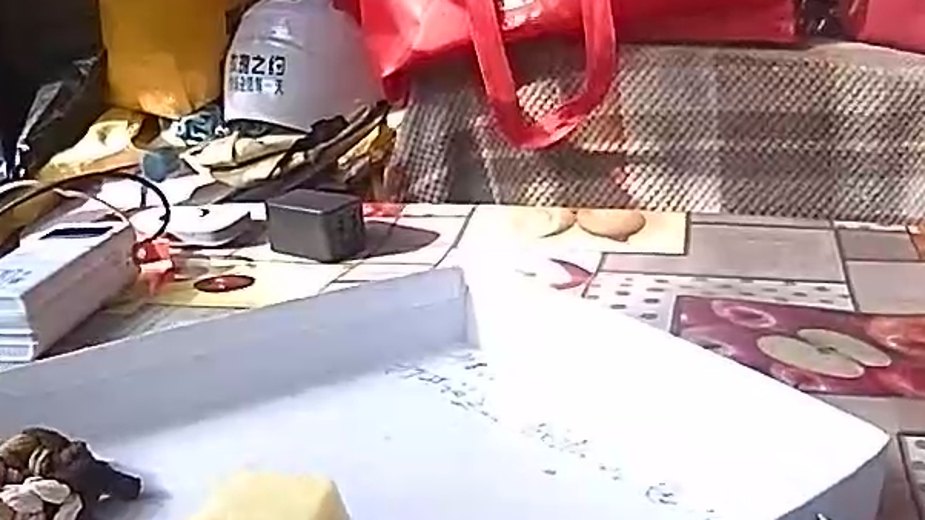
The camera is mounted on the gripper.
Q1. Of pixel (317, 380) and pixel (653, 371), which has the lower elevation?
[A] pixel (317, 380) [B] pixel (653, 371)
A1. [A] pixel (317, 380)

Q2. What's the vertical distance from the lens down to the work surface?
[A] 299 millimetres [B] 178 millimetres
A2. [B] 178 millimetres

